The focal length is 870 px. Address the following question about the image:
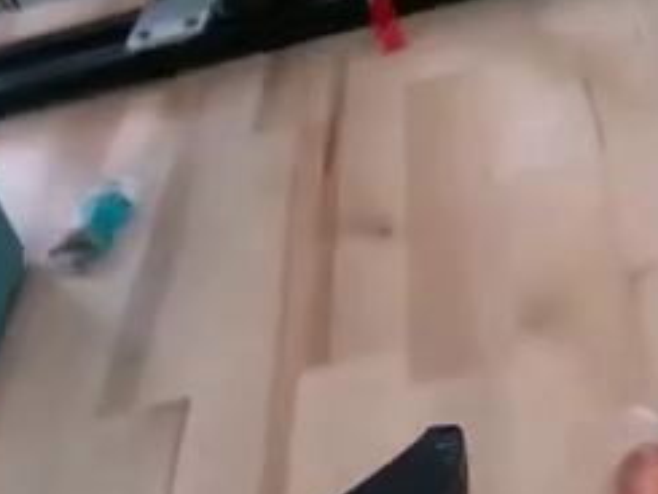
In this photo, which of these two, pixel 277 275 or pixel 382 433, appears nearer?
pixel 382 433

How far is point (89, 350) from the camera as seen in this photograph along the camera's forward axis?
403 mm

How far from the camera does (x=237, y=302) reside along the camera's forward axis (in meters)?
0.391

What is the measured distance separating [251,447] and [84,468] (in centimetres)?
6.8

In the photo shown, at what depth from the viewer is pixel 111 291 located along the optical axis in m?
0.431

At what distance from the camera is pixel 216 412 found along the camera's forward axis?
34.6 centimetres

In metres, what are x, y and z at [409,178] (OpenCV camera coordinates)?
(0.039, -0.032, 0.416)

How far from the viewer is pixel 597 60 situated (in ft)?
1.435

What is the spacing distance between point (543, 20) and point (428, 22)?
0.242ft

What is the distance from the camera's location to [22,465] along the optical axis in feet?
1.191

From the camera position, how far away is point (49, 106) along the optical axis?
60.7 centimetres

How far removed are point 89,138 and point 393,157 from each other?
0.207 meters

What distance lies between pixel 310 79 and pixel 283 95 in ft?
0.061

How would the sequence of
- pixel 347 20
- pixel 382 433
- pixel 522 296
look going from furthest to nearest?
pixel 347 20 > pixel 522 296 > pixel 382 433

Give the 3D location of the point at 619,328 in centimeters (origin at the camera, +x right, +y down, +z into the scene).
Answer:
(10.4, 2.9, 30.1)

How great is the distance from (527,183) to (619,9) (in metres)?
0.152

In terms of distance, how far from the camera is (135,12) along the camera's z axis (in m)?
0.635

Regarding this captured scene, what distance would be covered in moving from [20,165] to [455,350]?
0.335 meters

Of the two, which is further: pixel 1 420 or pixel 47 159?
pixel 47 159

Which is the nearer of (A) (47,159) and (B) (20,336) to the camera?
(B) (20,336)

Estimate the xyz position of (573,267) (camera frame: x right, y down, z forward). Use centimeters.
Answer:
(9.6, 0.7, 33.3)

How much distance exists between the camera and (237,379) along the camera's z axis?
1.162 ft

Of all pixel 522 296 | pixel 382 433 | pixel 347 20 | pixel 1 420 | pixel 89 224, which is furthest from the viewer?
pixel 347 20
